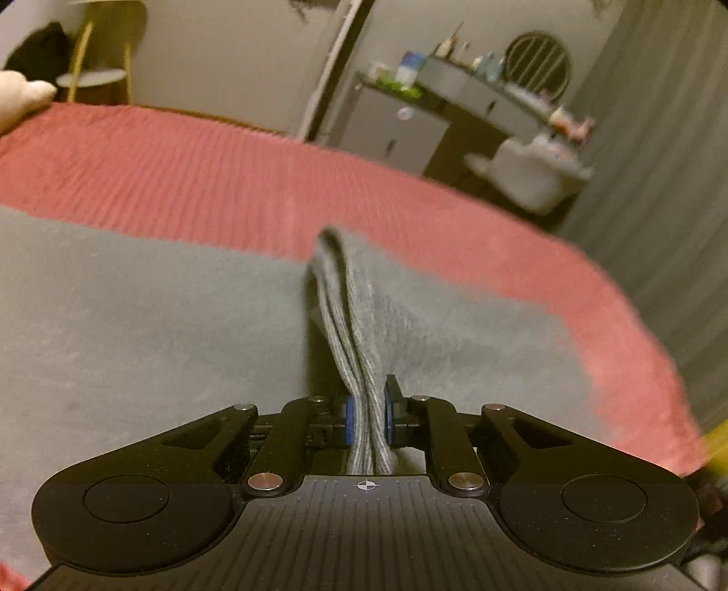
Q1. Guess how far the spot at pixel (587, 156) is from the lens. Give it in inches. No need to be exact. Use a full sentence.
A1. The z-distance from the camera to the spot at pixel (587, 156) is 63 in.

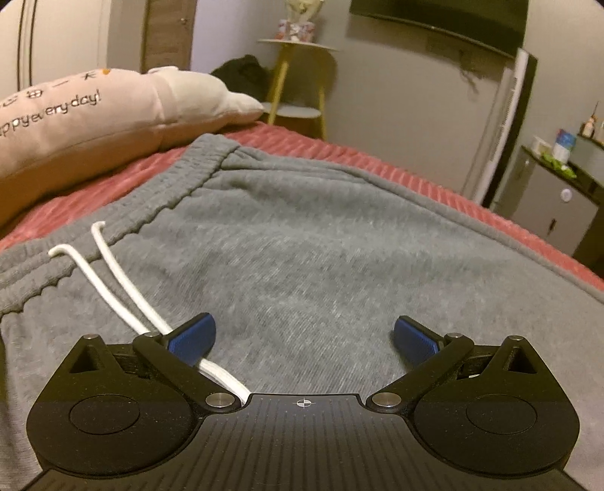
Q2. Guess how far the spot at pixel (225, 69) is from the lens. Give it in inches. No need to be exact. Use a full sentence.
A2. The z-distance from the camera to the spot at pixel (225, 69) is 70 in.

